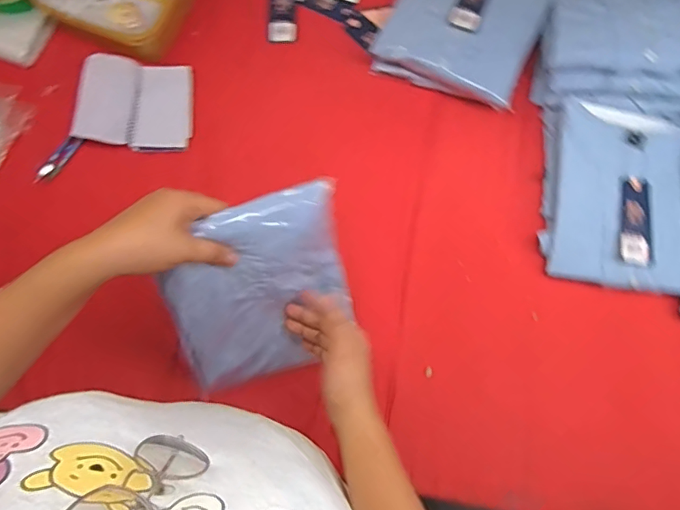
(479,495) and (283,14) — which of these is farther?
(283,14)

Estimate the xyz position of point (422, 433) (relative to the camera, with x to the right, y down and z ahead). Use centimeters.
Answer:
(10.8, 23.3, 63.8)

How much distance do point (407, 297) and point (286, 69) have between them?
1.340ft

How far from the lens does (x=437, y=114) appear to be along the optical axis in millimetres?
754

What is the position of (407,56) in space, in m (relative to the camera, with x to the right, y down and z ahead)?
(0.098, -0.290, 0.711)

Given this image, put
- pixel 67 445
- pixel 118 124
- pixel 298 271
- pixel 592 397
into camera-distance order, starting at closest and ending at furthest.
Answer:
pixel 67 445 < pixel 298 271 < pixel 592 397 < pixel 118 124

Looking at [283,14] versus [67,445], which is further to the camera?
[283,14]

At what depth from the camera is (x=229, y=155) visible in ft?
2.43

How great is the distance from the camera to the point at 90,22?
72.1 centimetres

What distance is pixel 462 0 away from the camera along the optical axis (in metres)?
0.74

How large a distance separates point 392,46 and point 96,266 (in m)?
0.52

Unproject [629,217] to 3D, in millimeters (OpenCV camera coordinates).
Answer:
(401, -51, 676)

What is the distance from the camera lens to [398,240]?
28.51 inches

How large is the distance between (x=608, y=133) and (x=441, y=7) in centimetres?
30.8

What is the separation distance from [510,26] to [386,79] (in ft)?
0.64

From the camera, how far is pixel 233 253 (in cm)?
52.2

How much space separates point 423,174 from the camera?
0.74 m

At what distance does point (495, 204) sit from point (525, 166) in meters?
0.07

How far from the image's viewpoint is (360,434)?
482 millimetres

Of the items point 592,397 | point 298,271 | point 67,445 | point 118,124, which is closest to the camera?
point 67,445

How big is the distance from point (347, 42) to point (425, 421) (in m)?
0.58

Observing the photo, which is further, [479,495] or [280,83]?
[280,83]

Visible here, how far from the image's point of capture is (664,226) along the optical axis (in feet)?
2.23
